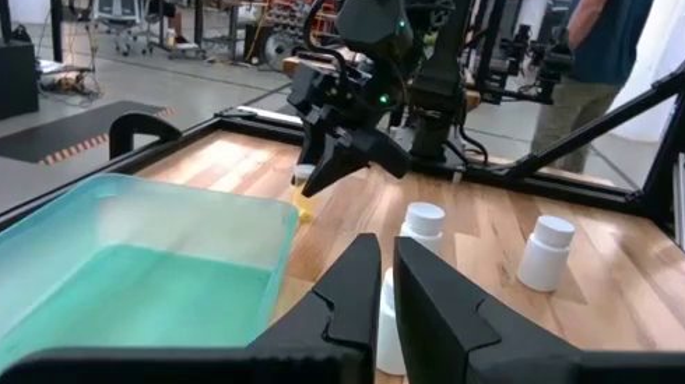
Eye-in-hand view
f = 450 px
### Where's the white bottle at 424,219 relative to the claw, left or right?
Right.

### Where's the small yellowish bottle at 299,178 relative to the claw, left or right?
Left.

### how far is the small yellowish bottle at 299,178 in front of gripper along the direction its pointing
Around 15.5 in.

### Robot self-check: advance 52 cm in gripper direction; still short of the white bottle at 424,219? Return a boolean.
False

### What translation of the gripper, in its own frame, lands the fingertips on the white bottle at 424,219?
2.0 in right, 4.0 in down and 9.7 in forward.

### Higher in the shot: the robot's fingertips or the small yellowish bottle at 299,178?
The small yellowish bottle at 299,178.

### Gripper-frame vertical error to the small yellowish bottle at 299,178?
4.7 in down.

